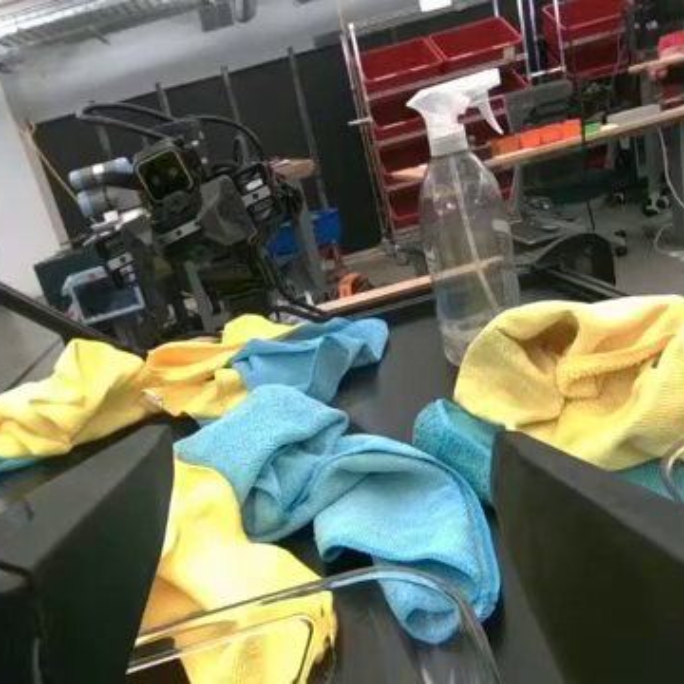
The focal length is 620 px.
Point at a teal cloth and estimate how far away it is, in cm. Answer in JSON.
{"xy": [453, 436], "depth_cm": 40.3}
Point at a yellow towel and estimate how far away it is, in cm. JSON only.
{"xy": [107, 388], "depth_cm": 61.6}
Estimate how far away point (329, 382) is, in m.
0.574
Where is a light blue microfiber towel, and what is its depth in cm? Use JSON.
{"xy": [301, 361], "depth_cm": 59.3}
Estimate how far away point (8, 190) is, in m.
4.591
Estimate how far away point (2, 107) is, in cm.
448.2
